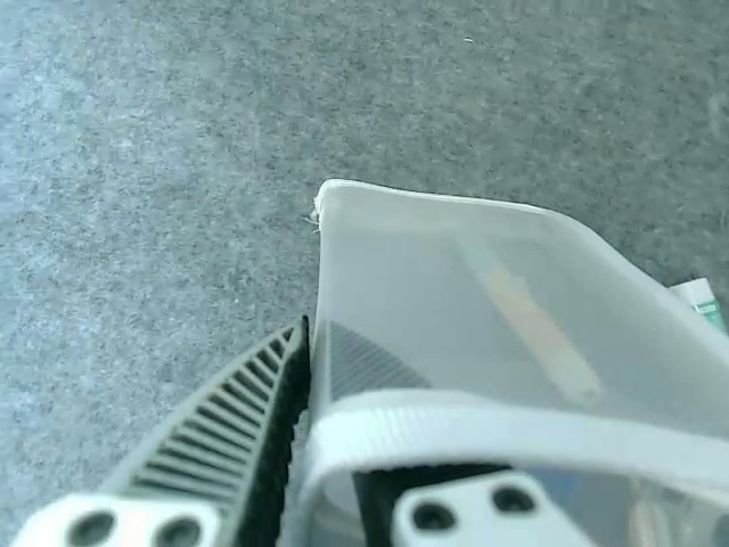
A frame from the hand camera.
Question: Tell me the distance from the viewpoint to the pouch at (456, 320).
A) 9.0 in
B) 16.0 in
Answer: A

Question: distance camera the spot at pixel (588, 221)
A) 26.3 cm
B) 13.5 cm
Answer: A

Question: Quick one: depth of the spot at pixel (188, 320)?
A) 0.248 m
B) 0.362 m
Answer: A

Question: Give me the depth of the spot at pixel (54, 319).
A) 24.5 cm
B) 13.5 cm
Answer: A

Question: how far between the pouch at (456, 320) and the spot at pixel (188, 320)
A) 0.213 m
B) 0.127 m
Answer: B

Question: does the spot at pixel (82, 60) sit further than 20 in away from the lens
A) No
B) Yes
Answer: A

